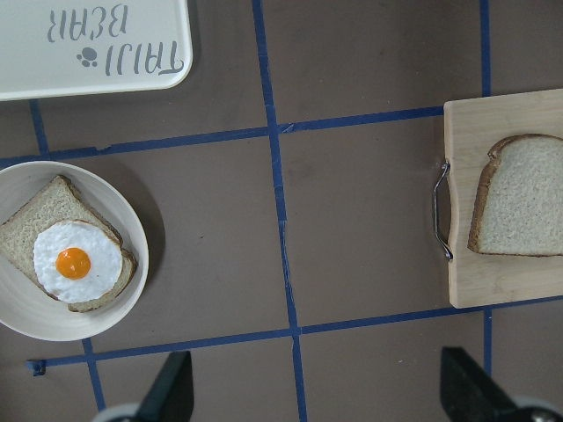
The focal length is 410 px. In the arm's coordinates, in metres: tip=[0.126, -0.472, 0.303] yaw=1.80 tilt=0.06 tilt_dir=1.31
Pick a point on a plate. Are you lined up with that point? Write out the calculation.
Plate: at (30, 312)
Where the gripper would land: (281, 225)
Error right in the picture ≈ -0.287 m
Error up in the picture ≈ -0.091 m
Picture right, in the arm's axes = (cos(yaw), sin(yaw)) = (cos(1.80), sin(1.80)) = (-0.227, 0.974)
Picture up, in the arm's axes = (-sin(yaw), cos(yaw)) = (-0.974, -0.227)
Move = error right × picture right + error up × picture up = -0.287 × (-0.227, 0.974) + (-0.091) × (-0.974, -0.227) = (0.154, -0.259) m
New position = tip + move = (0.126, -0.472) + (0.154, -0.259) = (0.280, -0.731) m
Distance to move = √(0.154² + (-0.259)²) = 0.301 m
Lined up (within 0.02 m)? 0.301 ≥ 0.02, so no
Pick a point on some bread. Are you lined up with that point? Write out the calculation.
Bread: at (516, 220)
Where the gripper would land: (281, 225)
Error right in the picture ≈ 0.259 m
Error up in the picture ≈ 0.002 m
Picture right, in the arm's axes = (cos(yaw), sin(yaw)) = (cos(1.80), sin(1.80)) = (-0.227, 0.974)
Picture up, in the arm's axes = (-sin(yaw), cos(yaw)) = (-0.974, -0.227)
Move = error right × picture right + error up × picture up = 0.259 × (-0.227, 0.974) + 0.002 × (-0.974, -0.227) = (-0.061, 0.252) m
New position = tip + move = (0.126, -0.472) + (-0.061, 0.252) = (0.065, -0.220) m
Distance to move = √((-0.061)² + 0.252²) = 0.259 m
Lined up (within 0.02 m)? 0.259 ≥ 0.02, so no
